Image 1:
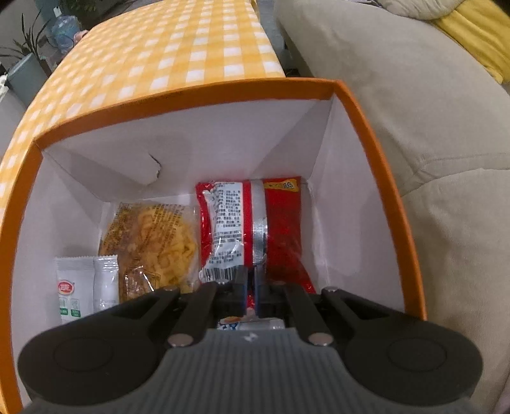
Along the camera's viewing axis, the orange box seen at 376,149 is 0.101 m out.
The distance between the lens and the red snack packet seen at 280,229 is 0.174 m.
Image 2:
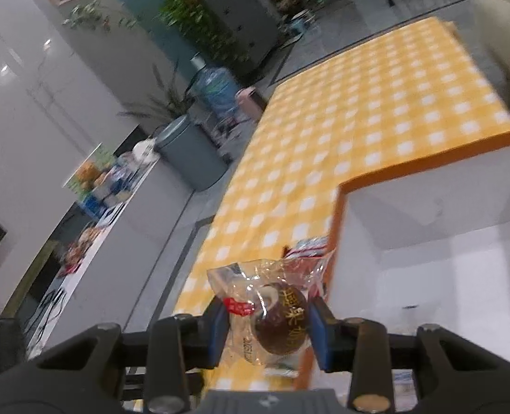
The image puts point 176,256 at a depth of 1.681 m.
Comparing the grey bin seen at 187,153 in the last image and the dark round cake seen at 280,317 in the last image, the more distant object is the grey bin.
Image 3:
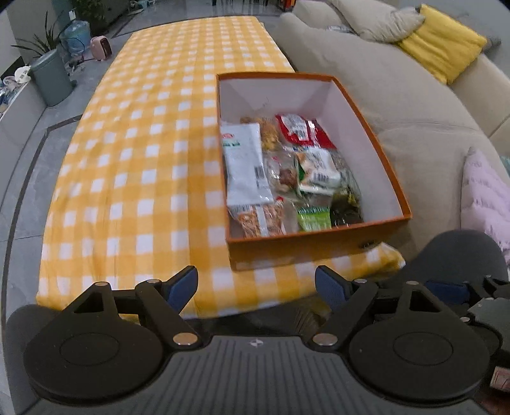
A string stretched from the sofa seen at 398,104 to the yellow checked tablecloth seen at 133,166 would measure 0.694 m.
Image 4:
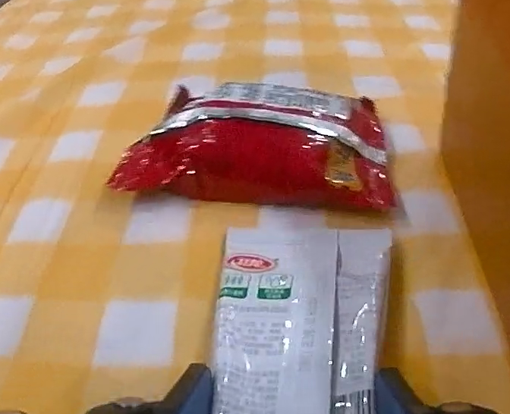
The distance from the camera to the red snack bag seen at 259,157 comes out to 0.233 m.
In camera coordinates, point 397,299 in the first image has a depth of 0.085 m.
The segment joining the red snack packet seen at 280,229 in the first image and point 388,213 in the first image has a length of 0.089 m.
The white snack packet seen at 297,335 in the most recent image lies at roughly 0.148 m from the camera.
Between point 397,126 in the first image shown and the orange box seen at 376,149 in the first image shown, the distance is 0.296 m.
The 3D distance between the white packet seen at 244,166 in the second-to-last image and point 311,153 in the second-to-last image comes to 0.110 m.
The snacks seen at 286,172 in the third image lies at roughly 0.340 m from the camera.
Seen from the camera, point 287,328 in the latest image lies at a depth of 0.150 m.
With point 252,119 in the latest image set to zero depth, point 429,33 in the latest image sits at 0.168 m.
